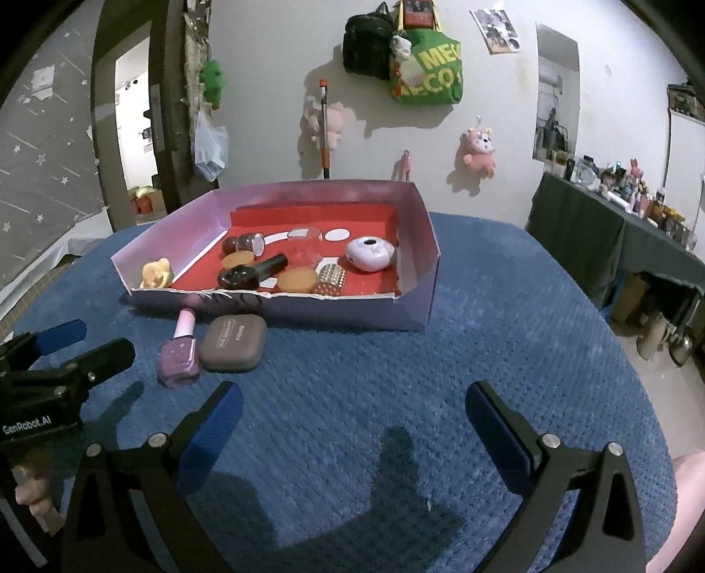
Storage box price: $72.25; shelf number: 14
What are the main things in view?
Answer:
A box of small items, a nail polish bottle, a grey-brown case, a blue-covered table, hanging bags, plush toys, a mirror and a gripper.
Check which of the spot at (451,319) and the blue cloth located at (507,353) is farther from the camera.
Answer:
the spot at (451,319)
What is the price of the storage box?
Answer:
The storage box costs $72.25.
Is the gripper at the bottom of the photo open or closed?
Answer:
The gripper is open, with its two jaws well apart.
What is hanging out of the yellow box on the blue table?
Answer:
The box is purple, not yellow, and nothing hangs out of it.
